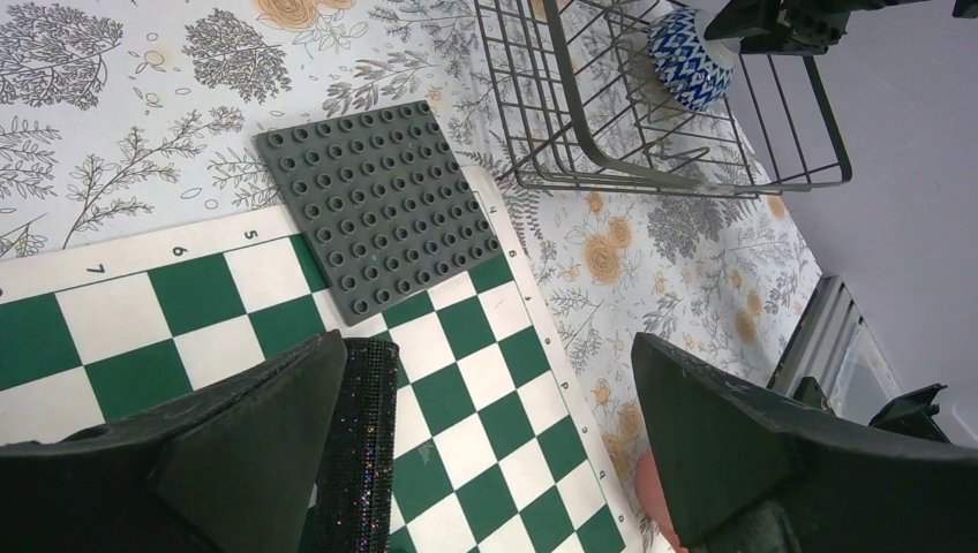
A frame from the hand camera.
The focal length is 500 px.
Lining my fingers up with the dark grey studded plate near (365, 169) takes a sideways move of 8 cm left.
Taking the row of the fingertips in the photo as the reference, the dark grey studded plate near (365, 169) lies above it.
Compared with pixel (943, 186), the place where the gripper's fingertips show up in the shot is lower.
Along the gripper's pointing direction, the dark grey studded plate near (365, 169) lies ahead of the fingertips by 18 cm.
